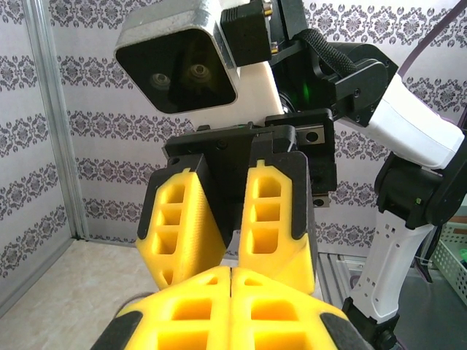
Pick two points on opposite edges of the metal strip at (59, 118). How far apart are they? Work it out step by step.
Actual size ≈ 4.6 cm
Opposite edges: (48, 120), (66, 117)
Apparent size = √((66 − 48)² + (120 − 117)²) = 18 px
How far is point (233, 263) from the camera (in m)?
0.794
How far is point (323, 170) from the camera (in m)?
0.157
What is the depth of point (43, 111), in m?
0.727
